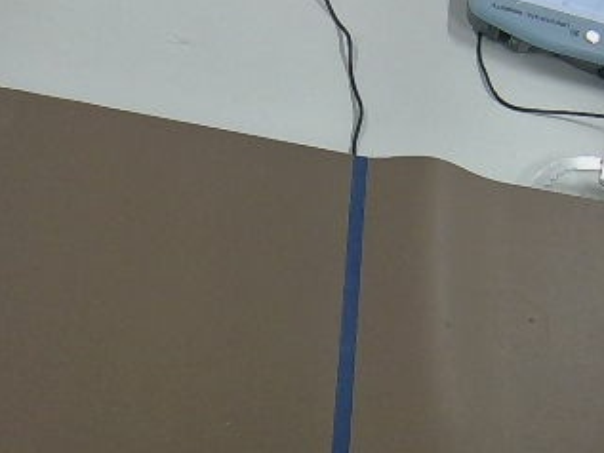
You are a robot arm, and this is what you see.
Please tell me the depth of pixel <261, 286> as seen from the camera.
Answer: 54.3 cm.
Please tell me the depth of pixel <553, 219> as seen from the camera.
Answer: 61.6 cm.
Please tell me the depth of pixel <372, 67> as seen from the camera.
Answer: 84.3 cm.
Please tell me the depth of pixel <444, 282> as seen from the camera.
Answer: 56.7 cm.
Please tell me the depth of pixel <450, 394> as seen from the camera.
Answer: 51.7 cm.
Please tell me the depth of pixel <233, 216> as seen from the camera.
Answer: 57.4 cm.
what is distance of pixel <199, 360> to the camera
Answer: 50.5 cm.
